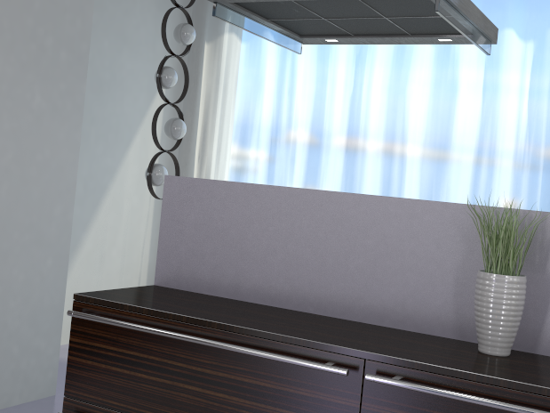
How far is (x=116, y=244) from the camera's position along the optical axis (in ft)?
20.3

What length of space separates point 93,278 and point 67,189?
173 centimetres

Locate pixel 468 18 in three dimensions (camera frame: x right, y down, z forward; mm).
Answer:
(763, -741, 3095)

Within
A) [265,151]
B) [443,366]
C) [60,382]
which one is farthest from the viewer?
[265,151]

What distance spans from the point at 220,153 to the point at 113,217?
1056 mm

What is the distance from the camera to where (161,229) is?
125 inches

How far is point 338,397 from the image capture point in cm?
230

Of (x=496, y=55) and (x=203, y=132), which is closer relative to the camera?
(x=496, y=55)

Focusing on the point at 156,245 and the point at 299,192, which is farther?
the point at 156,245

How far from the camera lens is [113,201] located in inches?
240

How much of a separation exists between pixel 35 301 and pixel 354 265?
7.19 feet

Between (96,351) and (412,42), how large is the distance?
2.02 m

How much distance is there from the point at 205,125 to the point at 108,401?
4114 millimetres

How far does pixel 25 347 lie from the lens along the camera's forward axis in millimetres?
4249

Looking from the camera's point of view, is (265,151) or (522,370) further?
(265,151)

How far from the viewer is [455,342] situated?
8.41ft

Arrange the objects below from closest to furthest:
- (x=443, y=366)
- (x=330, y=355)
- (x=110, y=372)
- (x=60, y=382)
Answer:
(x=443, y=366)
(x=330, y=355)
(x=110, y=372)
(x=60, y=382)

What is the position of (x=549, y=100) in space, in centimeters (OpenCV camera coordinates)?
(186, -72, 536)

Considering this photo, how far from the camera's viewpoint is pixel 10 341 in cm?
415

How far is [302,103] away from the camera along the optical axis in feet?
20.2

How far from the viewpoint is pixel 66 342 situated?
19.0 ft

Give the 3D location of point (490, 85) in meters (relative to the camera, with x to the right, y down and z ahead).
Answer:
(1.51, -0.84, 5.50)

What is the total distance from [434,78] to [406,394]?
12.5 ft
